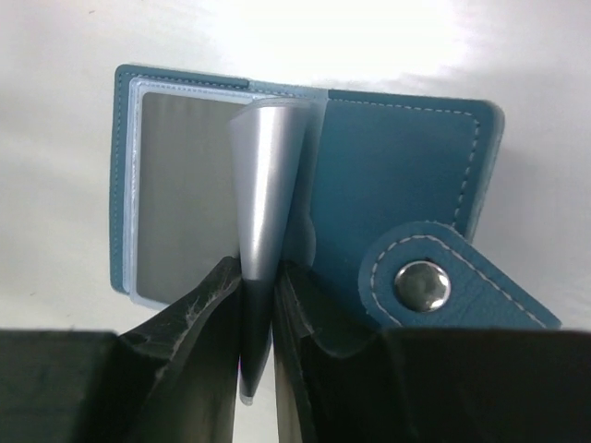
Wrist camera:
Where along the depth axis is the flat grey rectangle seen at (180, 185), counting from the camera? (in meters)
About 0.160 meters.
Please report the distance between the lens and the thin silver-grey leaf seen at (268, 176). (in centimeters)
It's roughly 11.7 centimeters from the lens.
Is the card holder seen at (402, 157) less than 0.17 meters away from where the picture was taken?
yes
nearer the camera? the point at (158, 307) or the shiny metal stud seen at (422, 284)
Looks like the shiny metal stud seen at (422, 284).
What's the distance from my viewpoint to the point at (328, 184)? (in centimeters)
I'd estimate 12.0 centimeters.
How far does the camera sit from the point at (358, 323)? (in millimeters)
Approximately 87 millimeters.
